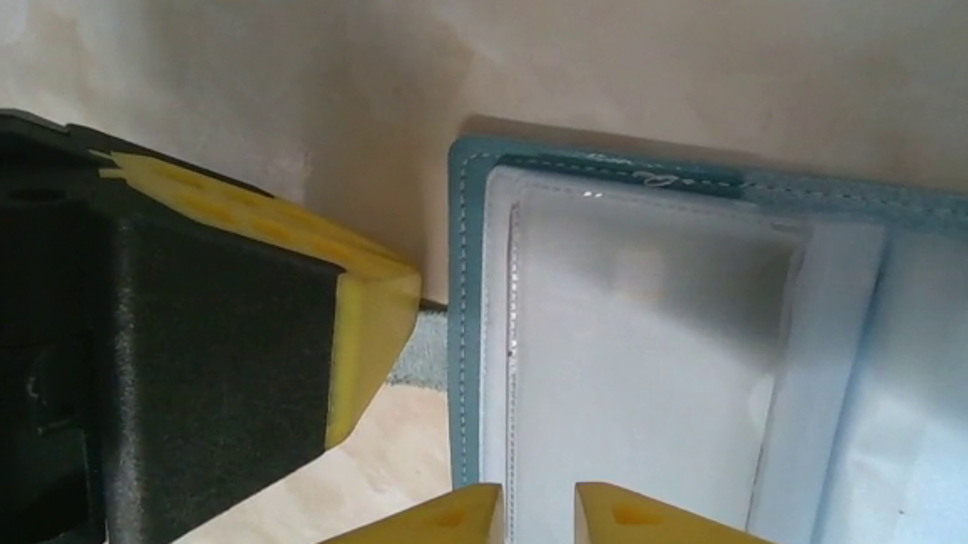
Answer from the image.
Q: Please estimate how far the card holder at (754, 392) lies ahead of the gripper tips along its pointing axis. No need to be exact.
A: About 0.03 m.
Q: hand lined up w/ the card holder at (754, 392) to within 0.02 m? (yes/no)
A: No.
